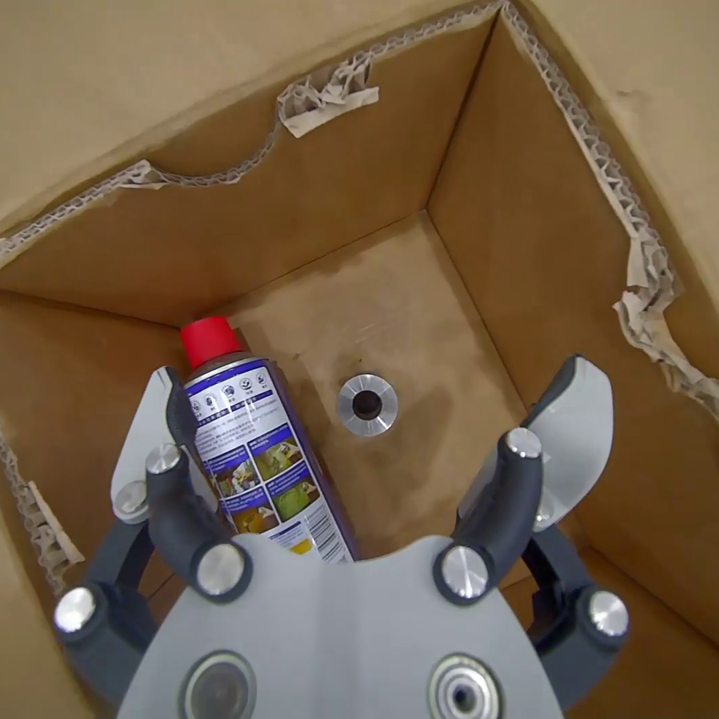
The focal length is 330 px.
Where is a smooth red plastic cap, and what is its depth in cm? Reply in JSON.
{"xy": [209, 338], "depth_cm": 20.8}
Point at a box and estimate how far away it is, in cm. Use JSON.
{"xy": [414, 203], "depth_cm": 23.4}
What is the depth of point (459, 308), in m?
0.25
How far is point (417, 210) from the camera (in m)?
0.25
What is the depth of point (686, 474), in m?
0.12
